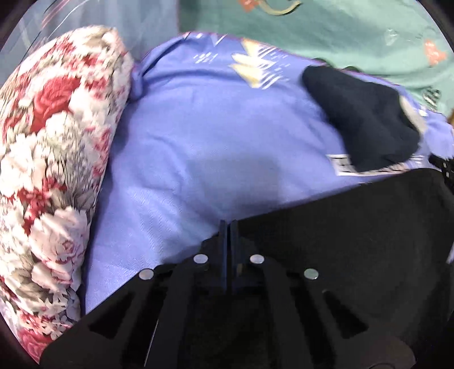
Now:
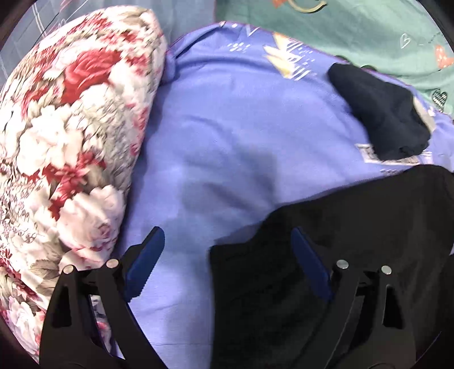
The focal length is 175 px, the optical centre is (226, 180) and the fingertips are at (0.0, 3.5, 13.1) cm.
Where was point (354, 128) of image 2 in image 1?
[327, 137]
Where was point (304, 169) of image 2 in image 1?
[262, 186]
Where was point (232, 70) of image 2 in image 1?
[197, 83]
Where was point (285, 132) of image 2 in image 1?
[248, 147]
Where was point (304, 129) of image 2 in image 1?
[268, 141]
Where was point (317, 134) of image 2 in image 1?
[282, 146]
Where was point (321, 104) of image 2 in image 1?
[288, 112]
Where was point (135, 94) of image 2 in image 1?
[94, 118]
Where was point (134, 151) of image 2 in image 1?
[98, 171]
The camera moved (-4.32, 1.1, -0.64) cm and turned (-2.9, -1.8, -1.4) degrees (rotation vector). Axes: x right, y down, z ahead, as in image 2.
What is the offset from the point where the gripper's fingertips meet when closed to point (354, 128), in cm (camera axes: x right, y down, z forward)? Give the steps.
Match in image 1: (327, 137)
Lens distortion: too large to triangulate
Estimated depth ~ 19.2 cm
Right of the camera ~ 18.2 cm
Down from the camera ~ -7.4 cm
Offset = (right, down, depth) - fingertips = (18.2, -7.4, 19.2) - (0.0, 3.5, 13.1) = (18.2, -10.9, 6.1) cm
Would the fingertips close on that exact spot? no
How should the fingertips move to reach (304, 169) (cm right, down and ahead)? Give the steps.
Match in image 1: (262, 186)
Lens distortion: too large to triangulate
Estimated depth ~ 17.5 cm
Right of the camera ~ 8.4 cm
Down from the camera ~ -1.2 cm
Offset = (right, down, depth) - fingertips = (8.4, -1.2, 17.5) - (0.0, 3.5, 13.1) = (8.4, -4.7, 4.4) cm
Would the fingertips close on that exact spot? no
